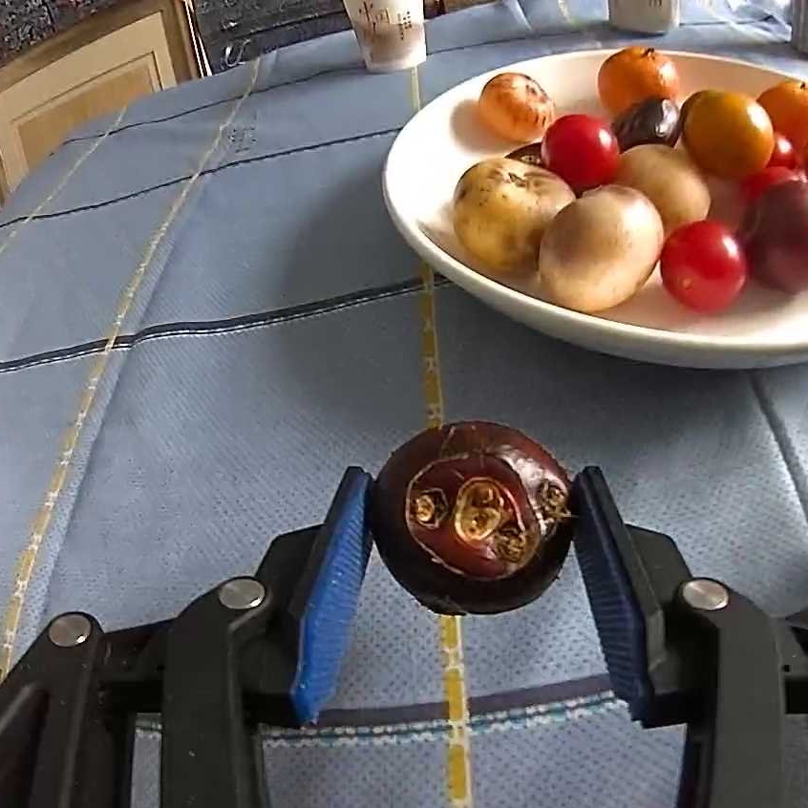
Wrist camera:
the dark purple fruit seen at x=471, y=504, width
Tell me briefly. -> I'd put it at 1.5 inches.
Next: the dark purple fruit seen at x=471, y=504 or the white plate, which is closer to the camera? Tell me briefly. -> The dark purple fruit is the nearer one.
